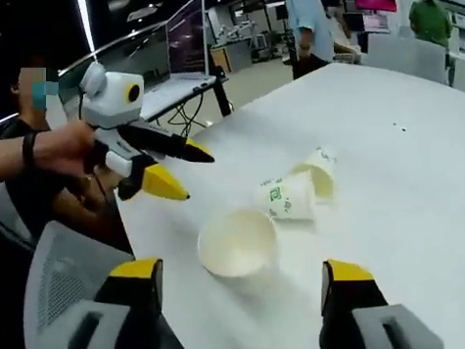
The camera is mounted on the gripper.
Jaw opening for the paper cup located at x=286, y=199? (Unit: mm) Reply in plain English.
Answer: 58 millimeters or so.
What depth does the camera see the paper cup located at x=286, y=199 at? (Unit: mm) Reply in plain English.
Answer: 266 millimeters from the camera.
